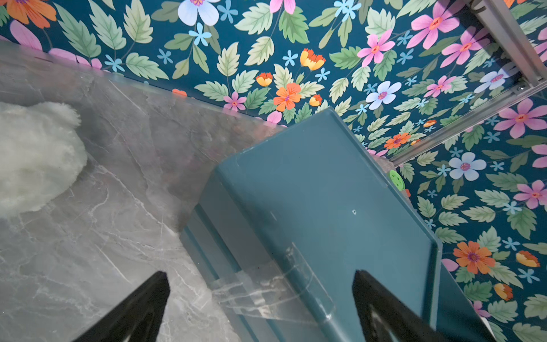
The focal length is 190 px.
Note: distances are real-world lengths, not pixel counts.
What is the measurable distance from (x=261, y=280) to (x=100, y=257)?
237mm

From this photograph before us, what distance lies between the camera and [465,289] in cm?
60.7

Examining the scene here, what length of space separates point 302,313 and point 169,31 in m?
0.447

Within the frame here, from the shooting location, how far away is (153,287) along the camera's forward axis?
0.267 ft

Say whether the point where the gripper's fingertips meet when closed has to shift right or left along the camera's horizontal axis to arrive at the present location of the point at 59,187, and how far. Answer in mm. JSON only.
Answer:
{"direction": "left", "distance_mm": 218}

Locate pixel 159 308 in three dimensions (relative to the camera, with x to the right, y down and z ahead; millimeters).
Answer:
(-47, 57, 85)

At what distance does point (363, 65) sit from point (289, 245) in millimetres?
483

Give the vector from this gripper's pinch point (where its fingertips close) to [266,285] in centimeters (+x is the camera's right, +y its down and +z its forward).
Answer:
(0.2, 3.3, 5.5)

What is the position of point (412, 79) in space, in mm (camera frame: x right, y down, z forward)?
(392, -230, 499)

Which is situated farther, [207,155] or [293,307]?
[207,155]

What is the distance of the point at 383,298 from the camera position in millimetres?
73

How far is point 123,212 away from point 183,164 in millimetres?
120

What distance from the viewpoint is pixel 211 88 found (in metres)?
0.453

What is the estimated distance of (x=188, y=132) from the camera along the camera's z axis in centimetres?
40.1

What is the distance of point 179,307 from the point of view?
0.871ft

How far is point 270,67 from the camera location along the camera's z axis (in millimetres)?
428

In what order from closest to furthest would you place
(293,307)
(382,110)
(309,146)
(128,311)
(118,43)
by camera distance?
1. (128,311)
2. (293,307)
3. (309,146)
4. (118,43)
5. (382,110)

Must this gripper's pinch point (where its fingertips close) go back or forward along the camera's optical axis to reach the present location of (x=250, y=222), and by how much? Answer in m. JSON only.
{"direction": "forward", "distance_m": 0.042}

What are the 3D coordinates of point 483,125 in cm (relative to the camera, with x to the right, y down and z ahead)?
(70.8, -14.2, 61.0)

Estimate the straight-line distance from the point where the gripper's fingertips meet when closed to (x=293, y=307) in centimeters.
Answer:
5.7

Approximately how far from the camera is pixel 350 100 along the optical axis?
1.752ft

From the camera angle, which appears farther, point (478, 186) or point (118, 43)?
point (478, 186)

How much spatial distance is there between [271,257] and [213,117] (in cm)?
38.5

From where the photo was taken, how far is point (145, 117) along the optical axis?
0.374 metres

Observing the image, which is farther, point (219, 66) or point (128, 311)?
point (219, 66)

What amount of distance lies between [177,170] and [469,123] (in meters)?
0.894

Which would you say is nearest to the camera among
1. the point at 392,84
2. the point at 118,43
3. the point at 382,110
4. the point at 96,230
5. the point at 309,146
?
the point at 309,146
